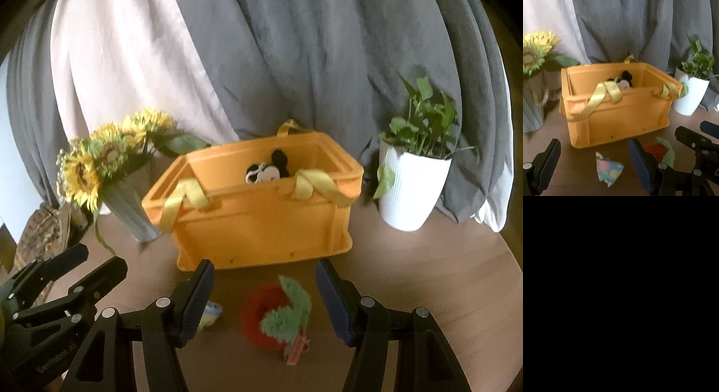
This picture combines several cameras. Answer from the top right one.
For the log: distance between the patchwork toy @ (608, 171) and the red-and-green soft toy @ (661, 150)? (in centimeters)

10.6 centimeters

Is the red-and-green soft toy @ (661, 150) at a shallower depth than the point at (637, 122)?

yes

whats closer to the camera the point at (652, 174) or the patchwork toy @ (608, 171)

the point at (652, 174)

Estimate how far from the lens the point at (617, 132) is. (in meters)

0.304 meters

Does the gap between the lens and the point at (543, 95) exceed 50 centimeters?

no

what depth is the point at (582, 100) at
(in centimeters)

20.8 centimeters

